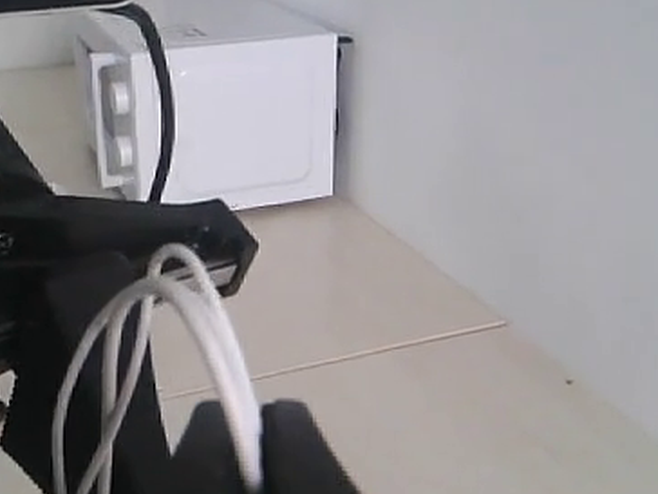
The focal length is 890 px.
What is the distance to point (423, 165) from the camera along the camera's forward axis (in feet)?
3.628

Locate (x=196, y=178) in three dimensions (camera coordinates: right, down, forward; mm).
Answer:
(-180, -93, 1195)

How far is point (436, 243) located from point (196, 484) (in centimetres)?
102.9

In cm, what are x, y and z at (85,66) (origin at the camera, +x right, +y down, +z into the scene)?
(-35.6, -26.6, 127.7)

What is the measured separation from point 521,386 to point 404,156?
364 millimetres

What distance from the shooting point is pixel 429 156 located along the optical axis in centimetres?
109.0

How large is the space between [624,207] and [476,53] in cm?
25.4

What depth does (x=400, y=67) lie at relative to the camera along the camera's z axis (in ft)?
3.670

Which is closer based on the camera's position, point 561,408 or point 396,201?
point 561,408

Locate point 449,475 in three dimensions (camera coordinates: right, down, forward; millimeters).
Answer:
(101, 193, 780)

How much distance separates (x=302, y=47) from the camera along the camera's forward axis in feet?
3.908

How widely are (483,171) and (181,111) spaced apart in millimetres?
405

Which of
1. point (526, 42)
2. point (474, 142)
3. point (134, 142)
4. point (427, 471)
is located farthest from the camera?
point (134, 142)

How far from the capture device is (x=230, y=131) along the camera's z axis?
1191 mm

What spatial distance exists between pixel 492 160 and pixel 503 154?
0.020 metres

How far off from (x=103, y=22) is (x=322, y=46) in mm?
327

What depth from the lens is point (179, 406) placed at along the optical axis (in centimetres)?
85.3

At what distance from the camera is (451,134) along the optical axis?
3.417 feet

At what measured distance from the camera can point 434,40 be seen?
3.404ft

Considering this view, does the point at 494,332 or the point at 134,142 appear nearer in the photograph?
the point at 494,332

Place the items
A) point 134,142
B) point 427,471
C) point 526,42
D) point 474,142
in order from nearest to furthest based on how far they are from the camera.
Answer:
point 427,471 → point 526,42 → point 474,142 → point 134,142

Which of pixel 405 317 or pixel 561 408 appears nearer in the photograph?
pixel 561 408

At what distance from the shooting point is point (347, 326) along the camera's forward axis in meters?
0.988
